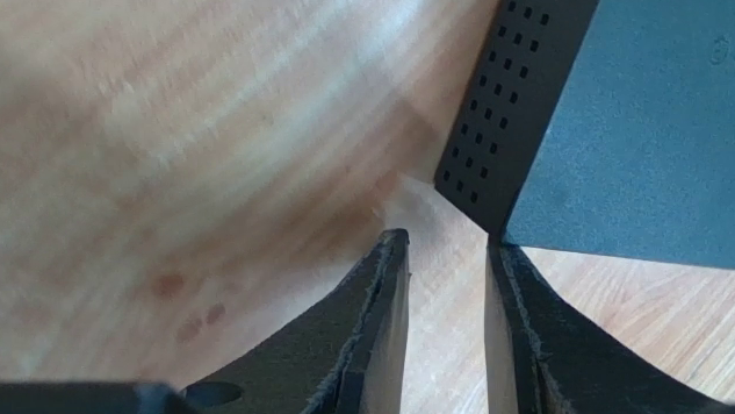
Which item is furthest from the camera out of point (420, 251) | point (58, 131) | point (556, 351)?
point (420, 251)

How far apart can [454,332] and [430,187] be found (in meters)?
0.04

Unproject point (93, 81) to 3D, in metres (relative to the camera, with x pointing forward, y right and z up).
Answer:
(0.116, -0.040, 0.019)

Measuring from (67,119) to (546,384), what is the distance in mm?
81

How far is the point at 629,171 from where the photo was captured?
14.7 cm

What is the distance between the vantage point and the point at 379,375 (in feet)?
0.30

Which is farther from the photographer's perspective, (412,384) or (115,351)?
(412,384)

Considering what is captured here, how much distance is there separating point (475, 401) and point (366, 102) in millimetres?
89

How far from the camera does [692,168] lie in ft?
0.51

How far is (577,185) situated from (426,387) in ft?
0.21

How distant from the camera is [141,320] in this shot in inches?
5.40

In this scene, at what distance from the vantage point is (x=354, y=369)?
0.08 meters

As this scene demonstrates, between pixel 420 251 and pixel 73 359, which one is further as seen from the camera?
pixel 420 251

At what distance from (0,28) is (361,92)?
57 mm

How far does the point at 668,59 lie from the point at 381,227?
0.212 feet

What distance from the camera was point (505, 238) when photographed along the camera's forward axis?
0.14m

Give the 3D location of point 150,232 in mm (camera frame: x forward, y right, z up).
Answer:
(131, -36, -4)

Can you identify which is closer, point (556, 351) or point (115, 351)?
point (556, 351)

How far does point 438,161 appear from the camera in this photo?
0.497 ft

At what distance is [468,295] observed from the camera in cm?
17.2

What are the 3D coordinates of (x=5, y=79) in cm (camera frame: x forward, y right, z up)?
(11.1, -5.1, 1.8)

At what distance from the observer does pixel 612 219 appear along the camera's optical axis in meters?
0.15

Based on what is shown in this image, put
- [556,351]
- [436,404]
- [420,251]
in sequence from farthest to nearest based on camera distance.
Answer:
[436,404]
[420,251]
[556,351]
